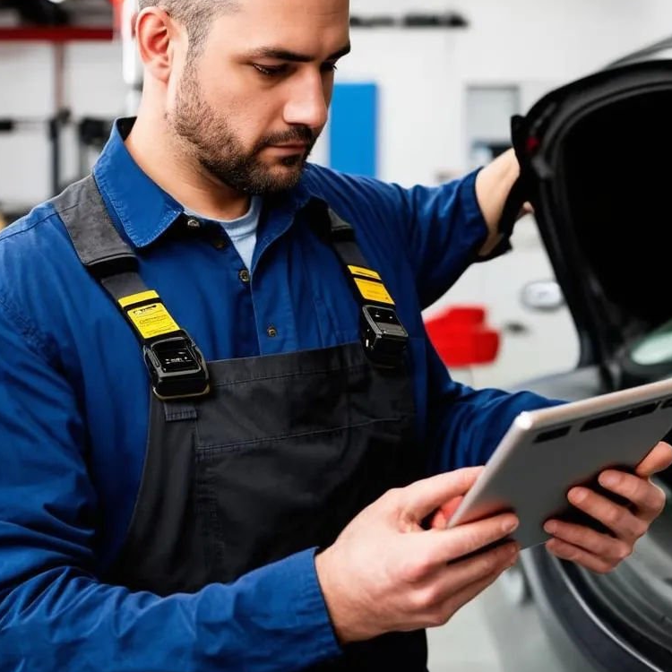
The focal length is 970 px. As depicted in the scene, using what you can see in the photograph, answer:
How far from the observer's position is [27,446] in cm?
112

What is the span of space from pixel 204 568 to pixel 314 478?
179 mm

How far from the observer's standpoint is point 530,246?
9256mm

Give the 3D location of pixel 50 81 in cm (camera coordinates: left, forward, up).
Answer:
(330, 1115, 294)

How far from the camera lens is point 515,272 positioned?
9.24m

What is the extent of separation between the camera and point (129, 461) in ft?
4.00

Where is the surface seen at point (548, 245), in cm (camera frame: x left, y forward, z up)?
(-48, 219, 20)

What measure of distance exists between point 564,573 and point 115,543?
3.66 ft

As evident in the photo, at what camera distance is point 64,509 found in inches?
44.1

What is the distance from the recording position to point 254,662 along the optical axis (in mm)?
1057

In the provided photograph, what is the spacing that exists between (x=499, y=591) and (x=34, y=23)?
33.8 ft

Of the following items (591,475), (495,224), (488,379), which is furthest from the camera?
(488,379)

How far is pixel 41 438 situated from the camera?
1.13 m

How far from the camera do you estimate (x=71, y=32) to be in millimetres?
10839

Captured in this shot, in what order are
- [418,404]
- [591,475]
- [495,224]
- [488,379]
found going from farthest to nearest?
[488,379], [495,224], [418,404], [591,475]

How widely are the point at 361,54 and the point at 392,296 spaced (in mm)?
8204

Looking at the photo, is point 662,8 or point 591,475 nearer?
point 591,475

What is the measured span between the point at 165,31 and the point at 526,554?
1.41 metres

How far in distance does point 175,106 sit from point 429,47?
846 centimetres

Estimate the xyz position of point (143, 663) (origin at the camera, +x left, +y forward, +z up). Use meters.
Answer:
(0.20, 1.04, -0.34)

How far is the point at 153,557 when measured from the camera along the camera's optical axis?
1.22m

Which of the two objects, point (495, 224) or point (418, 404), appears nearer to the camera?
point (418, 404)

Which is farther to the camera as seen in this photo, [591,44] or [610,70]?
[591,44]
